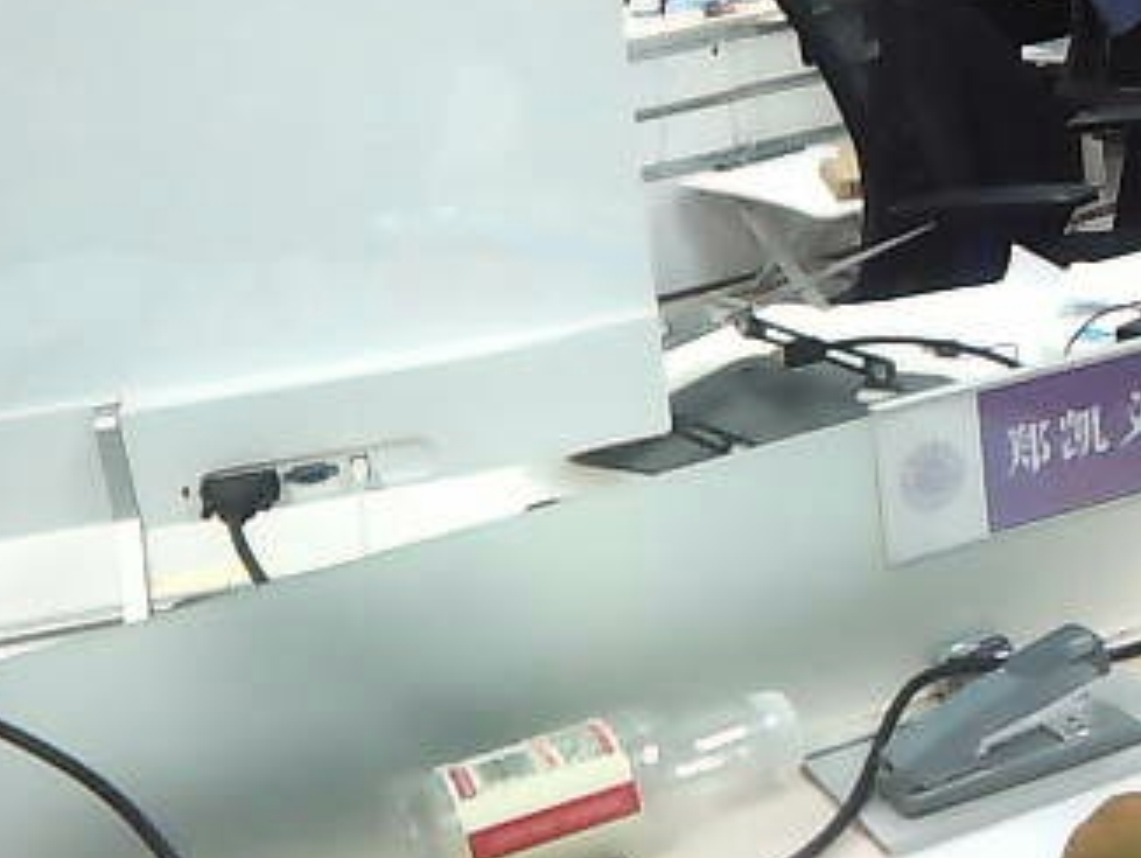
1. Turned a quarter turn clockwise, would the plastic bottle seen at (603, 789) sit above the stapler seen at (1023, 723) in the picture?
yes
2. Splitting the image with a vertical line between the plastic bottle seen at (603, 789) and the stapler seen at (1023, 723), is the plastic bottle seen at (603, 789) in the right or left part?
left
